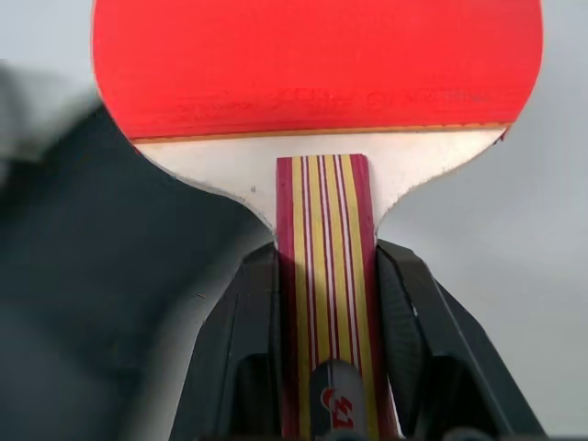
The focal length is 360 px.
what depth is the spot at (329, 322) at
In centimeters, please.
About 8.0 cm
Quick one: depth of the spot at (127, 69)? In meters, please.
About 0.106 m
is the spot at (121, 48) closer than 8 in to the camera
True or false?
True
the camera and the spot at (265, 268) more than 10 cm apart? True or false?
False
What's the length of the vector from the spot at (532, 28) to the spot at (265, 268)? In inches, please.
About 4.2 in
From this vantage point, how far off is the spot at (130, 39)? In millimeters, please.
About 106 mm
